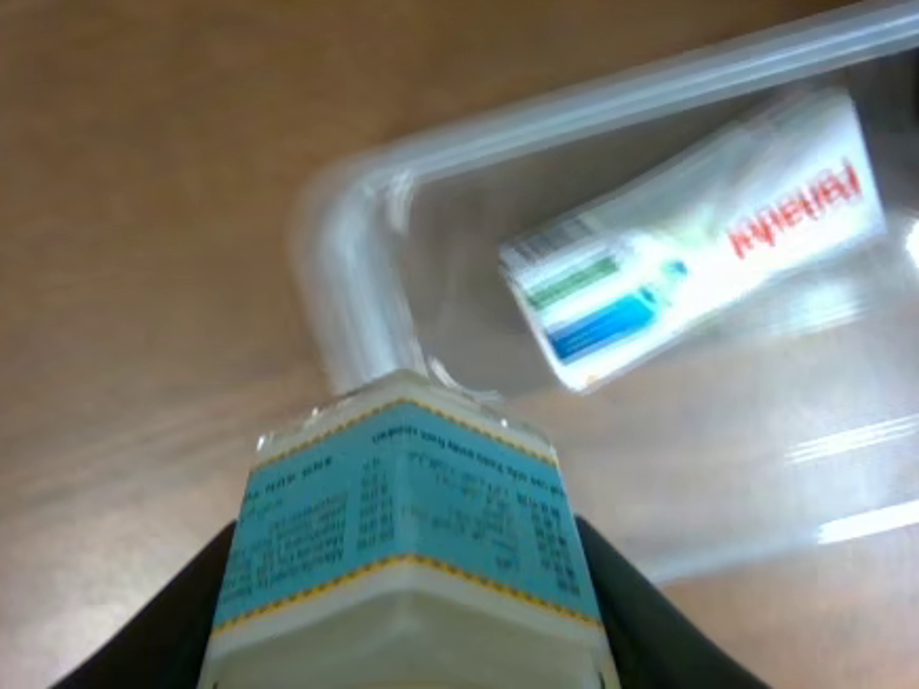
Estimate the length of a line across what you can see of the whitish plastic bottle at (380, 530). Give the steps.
Actual size ≈ 3.9 cm
Opposite edges: (237, 530), (574, 530)
Apparent size = 574 − 237 = 337 px
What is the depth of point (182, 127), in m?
0.241
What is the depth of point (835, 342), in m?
0.279
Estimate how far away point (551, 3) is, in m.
0.232
